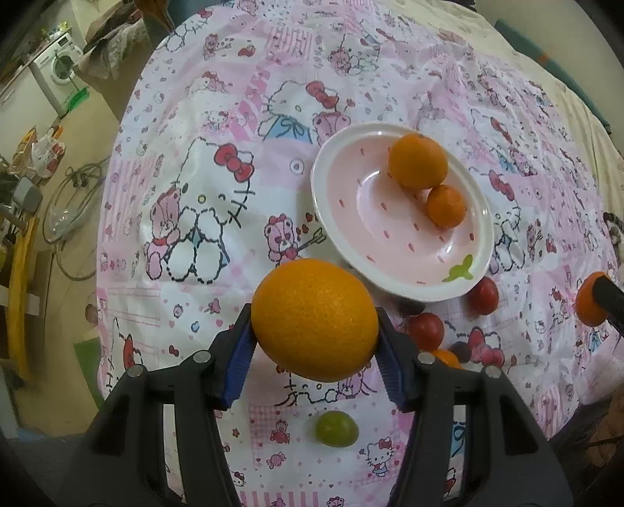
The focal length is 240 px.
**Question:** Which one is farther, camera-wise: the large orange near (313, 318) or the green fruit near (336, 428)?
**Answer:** The green fruit.

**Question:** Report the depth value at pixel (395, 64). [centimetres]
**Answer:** 31.1 cm.

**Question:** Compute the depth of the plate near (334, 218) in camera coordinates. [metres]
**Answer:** 0.196 m.

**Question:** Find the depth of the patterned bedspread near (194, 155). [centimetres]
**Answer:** 19.1 cm.

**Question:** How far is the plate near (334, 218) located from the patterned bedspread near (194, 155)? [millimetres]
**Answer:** 142 mm.

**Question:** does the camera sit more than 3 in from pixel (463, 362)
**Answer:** Yes.

